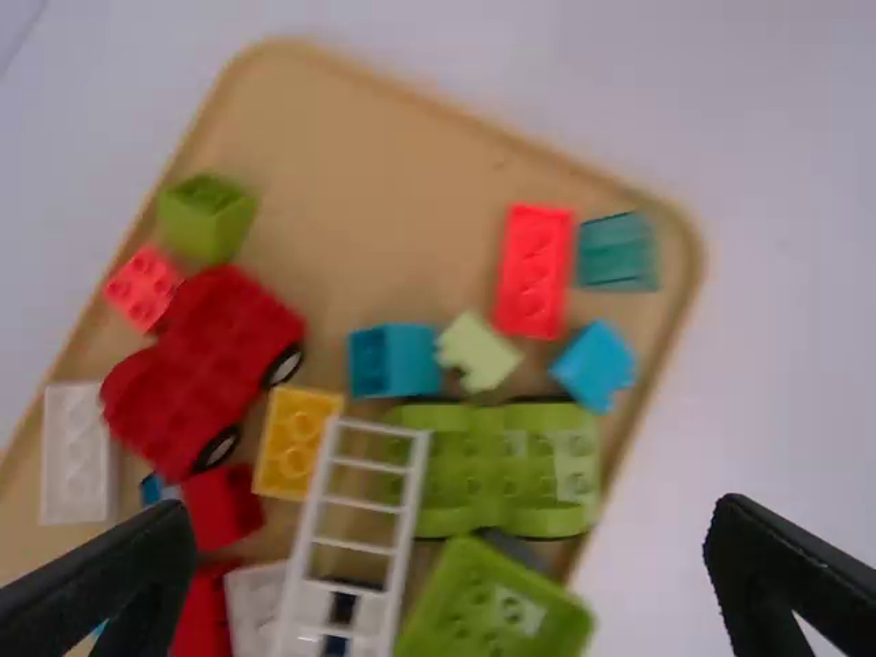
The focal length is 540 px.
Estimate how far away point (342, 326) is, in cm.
26.7
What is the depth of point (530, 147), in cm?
26.9
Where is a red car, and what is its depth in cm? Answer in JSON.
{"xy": [205, 371], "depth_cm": 24.1}
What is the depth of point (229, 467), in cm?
23.7
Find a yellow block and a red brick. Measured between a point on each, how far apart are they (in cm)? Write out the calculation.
Yellow block: pixel (282, 466), depth ≈ 23.5 cm
Red brick: pixel (535, 271), depth ≈ 25.2 cm
Gap across the image ≈ 14.4 cm
Depth gap = 25.2 - 23.5 = 1.7 cm
Straight-line distance = √(gap across the image² + depth gap²) = √(14.4² + 1.7²) = 14.5 cm
